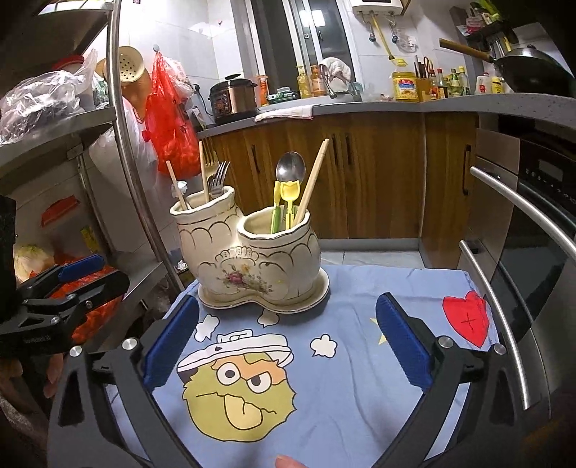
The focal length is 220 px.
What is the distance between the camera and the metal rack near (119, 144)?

Around 15.2in

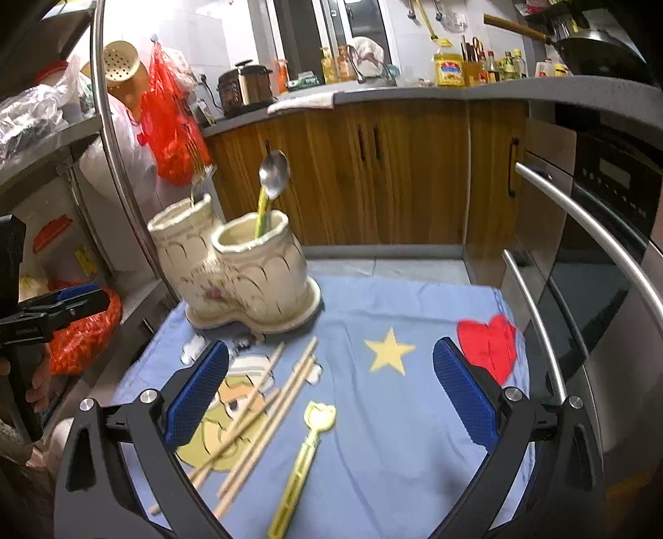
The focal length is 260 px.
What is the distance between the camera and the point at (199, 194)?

Around 10.4in

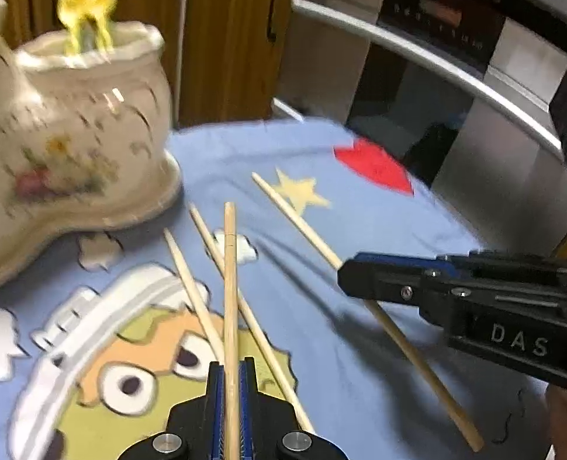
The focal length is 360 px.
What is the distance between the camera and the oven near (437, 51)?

Around 17.0in

